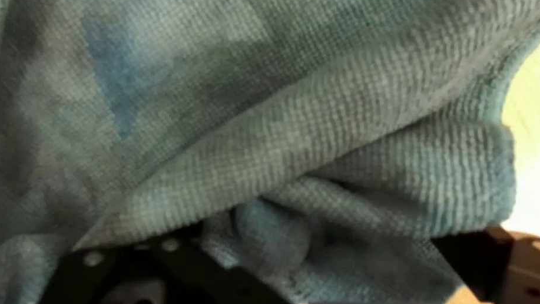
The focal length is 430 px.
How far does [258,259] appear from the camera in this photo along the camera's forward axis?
143 millimetres

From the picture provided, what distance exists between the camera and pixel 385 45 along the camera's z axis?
11.2 centimetres

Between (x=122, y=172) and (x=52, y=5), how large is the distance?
61 millimetres

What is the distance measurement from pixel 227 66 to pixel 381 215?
7.0 centimetres

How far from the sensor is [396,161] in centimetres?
12.1

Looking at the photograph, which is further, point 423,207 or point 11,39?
point 11,39

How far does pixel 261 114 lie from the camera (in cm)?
12.0

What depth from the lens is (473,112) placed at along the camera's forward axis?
11.9 centimetres

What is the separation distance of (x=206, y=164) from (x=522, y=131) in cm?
12.2

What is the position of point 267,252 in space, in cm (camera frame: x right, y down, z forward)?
(-0.1, 3.3, 14.3)

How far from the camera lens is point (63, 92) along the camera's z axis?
0.487 feet

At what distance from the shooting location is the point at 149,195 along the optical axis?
0.393 ft

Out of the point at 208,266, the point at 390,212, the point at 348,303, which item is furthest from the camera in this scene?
the point at 348,303

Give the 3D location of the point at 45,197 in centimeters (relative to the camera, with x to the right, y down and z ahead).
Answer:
(-8.6, 1.7, 16.1)

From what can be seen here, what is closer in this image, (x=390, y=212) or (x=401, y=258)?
(x=390, y=212)

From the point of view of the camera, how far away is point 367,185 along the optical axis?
0.129 m

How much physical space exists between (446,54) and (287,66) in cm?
5.1

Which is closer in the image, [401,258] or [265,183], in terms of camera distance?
[265,183]

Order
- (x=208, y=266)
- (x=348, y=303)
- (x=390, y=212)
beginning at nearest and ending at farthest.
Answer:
(x=208, y=266), (x=390, y=212), (x=348, y=303)

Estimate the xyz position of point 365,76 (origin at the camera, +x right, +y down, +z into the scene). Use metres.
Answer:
(0.024, -0.019, 0.111)

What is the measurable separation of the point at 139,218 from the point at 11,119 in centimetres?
7.1

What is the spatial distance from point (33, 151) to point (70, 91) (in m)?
0.028

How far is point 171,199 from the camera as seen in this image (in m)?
0.119
